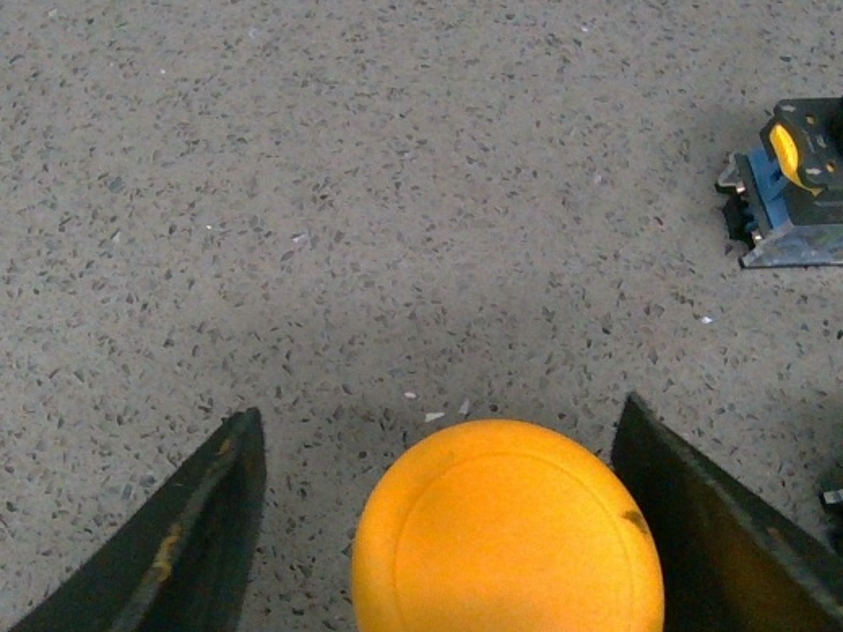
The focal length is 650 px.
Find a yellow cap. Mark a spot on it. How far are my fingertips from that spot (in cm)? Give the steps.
Where the fingertips would meet: pixel (426, 424), depth: about 10.2 cm
Yellow cap: pixel (505, 549), depth: about 7.5 cm
Ahead = object depth - fingertip depth = 7.5 - 10.2 = -2.7 cm
Right of the fingertips: about 0.7 cm
Down from the fingertips: about 0.9 cm
Distance = sqrt(ahead^2 + right^2 + down^2) = sqrt((-2.7)^2 + 0.7^2 + 0.9^2) = 2.9 cm
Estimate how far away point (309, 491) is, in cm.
15.5
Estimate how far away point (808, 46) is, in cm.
21.6
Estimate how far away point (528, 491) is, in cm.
7.9
